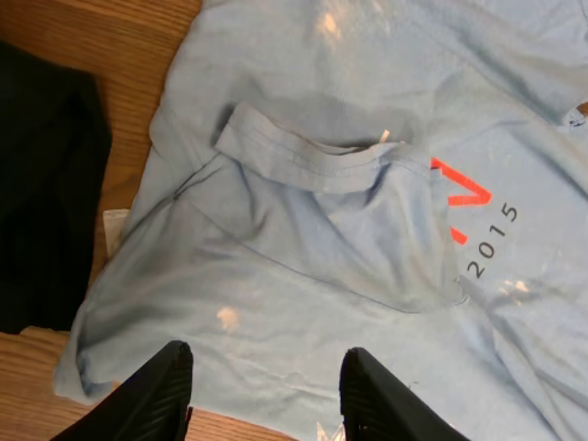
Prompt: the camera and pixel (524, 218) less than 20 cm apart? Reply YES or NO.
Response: NO

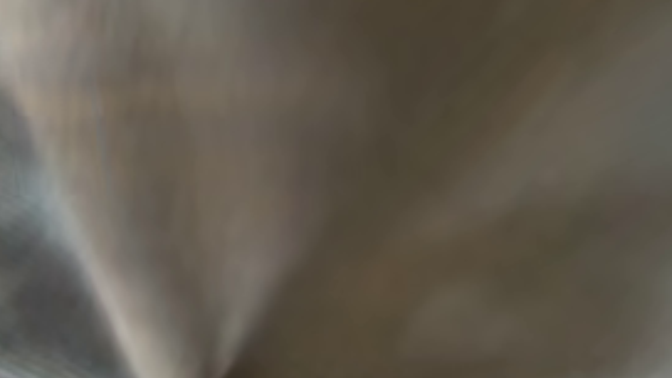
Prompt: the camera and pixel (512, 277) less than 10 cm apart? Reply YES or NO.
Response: YES

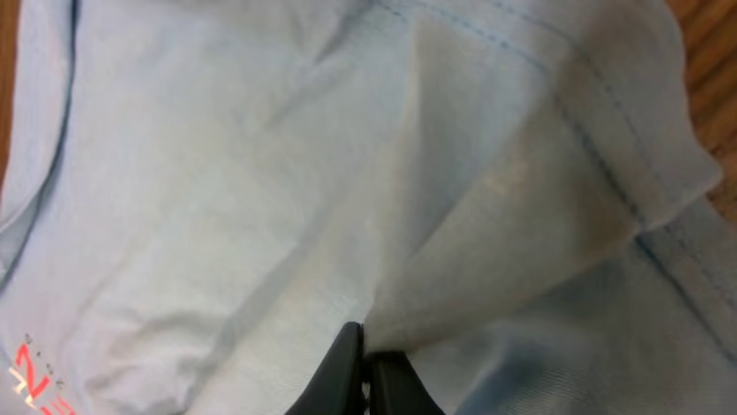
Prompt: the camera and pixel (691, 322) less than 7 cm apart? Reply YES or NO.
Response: NO

